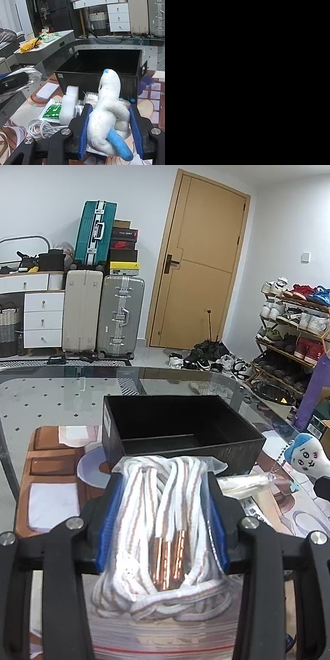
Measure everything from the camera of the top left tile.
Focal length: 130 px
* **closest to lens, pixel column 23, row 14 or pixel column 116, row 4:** pixel column 116, row 4
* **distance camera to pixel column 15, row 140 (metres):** 0.237
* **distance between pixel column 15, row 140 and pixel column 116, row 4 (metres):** 2.069
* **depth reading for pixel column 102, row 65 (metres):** 0.354
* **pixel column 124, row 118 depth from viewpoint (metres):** 0.102
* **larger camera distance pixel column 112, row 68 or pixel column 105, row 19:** pixel column 105, row 19
